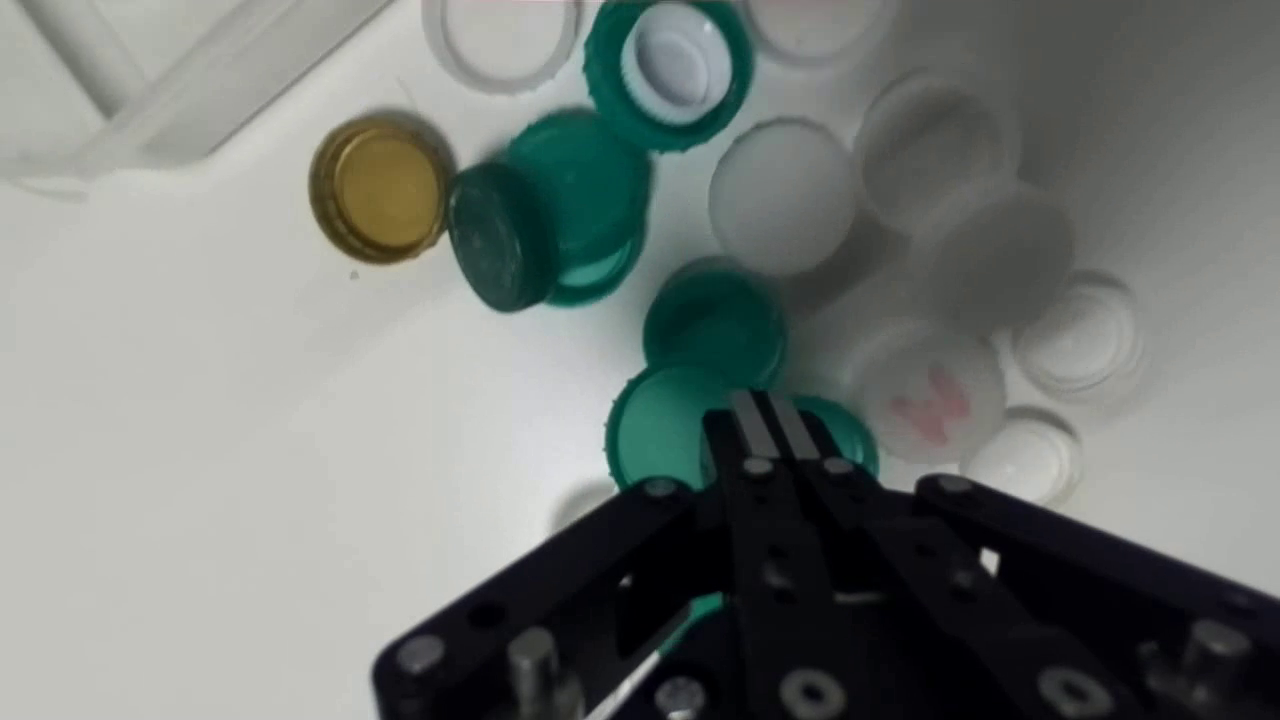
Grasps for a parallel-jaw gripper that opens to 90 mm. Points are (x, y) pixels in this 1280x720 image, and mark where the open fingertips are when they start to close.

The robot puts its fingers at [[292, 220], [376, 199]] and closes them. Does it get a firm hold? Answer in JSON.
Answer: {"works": true}

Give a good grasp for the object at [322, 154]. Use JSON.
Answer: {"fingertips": [[304, 217], [367, 205]]}

